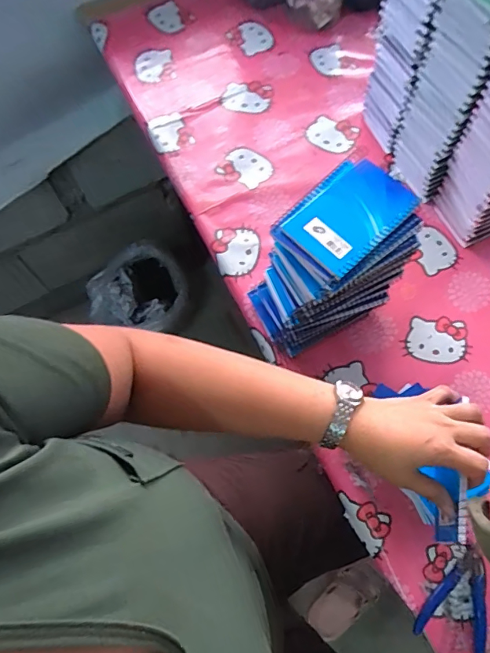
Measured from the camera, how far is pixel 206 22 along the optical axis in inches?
34.15

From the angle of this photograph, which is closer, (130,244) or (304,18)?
(304,18)

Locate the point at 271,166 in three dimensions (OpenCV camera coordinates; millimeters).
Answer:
(45, -245, 734)

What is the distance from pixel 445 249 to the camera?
0.67 meters

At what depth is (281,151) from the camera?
0.76m

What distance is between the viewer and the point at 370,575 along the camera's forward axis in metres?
1.06

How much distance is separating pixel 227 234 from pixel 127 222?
62.1cm

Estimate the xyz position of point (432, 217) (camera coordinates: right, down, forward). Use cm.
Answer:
(29.2, -16.6, 70.0)

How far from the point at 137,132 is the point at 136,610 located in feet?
3.26

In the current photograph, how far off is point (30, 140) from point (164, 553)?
3.242 ft

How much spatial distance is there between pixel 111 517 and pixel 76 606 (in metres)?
0.05

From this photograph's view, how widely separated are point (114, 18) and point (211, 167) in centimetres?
35.0

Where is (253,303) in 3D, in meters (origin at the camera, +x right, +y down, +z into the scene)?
(0.015, -0.029, 0.625)

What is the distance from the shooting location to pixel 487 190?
0.57 m

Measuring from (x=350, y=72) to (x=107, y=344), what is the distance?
0.70m

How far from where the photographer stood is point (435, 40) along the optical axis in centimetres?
54.8

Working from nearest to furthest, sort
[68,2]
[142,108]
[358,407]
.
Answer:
[358,407] → [142,108] → [68,2]

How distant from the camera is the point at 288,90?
804 mm

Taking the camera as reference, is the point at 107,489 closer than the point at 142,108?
Yes

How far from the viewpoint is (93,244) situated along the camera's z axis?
1.26m

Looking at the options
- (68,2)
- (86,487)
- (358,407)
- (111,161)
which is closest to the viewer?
(86,487)

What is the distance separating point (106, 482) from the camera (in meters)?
0.27

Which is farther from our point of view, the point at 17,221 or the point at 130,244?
the point at 130,244
